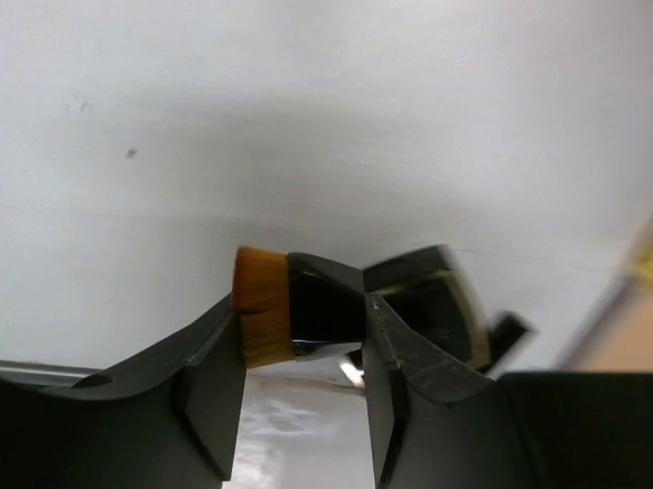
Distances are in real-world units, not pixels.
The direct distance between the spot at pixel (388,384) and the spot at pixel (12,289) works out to 7in.
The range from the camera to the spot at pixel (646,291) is 8in.
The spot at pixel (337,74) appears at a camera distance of 6in.
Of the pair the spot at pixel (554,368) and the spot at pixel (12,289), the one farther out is the spot at pixel (554,368).
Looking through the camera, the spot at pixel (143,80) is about 6in away.
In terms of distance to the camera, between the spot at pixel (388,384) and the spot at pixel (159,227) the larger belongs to the spot at pixel (159,227).
